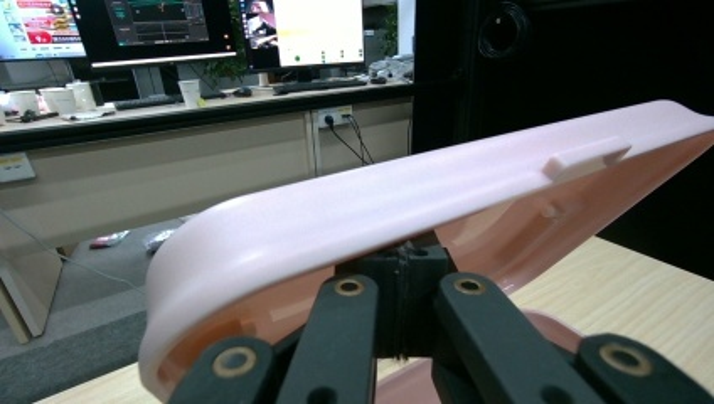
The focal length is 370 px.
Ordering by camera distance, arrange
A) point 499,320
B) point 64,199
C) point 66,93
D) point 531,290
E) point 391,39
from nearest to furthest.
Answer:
point 499,320, point 531,290, point 64,199, point 66,93, point 391,39

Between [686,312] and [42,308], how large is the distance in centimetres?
188.4

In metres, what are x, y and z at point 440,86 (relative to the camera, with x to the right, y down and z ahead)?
(0.304, -0.421, 1.324)

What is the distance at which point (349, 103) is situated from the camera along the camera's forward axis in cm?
117.3

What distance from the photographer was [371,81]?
1.74 m

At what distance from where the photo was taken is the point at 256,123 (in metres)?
1.46

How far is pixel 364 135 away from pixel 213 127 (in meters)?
0.67

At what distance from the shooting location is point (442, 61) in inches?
51.29

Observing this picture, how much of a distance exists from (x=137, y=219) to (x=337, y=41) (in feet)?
3.94

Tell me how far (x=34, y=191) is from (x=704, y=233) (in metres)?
1.92

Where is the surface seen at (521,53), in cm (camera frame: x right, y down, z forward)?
(52.0, -47.4, 114.9)

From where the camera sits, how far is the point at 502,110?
4.149 ft

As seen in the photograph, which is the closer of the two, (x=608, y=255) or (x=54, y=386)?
(x=608, y=255)

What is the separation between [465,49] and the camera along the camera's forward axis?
1.28m

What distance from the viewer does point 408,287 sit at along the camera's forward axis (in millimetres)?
79

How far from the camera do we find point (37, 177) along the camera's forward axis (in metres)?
1.16

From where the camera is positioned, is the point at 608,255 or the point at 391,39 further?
the point at 391,39
